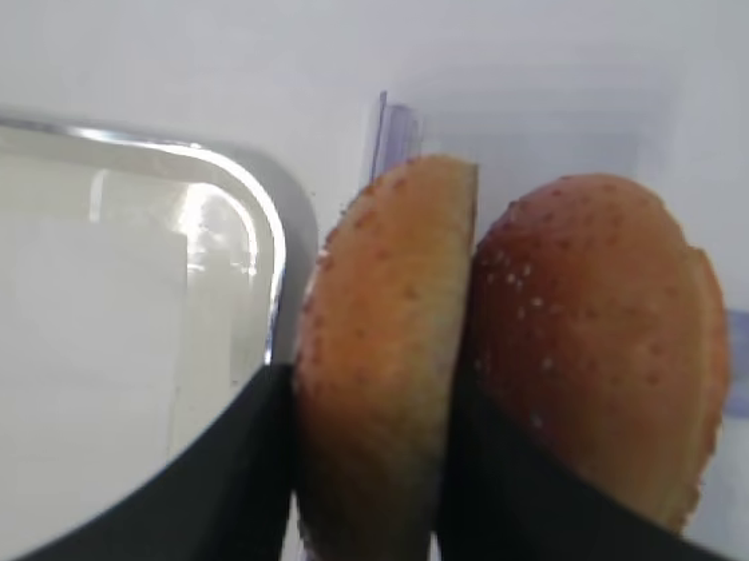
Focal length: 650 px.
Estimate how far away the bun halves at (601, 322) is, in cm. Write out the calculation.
True span ≈ 6.2 cm
Edge pixels: (490, 229), (720, 421)
Span in the image = √((720 − 490)² + (421 − 229)²) = 300 px
Distance = focal length × true span ÷ span in the image = 650 × 6.2 ÷ 300 = 13.4 cm
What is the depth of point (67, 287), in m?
0.20
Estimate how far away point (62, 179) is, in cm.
20.1
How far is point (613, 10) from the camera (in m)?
0.20
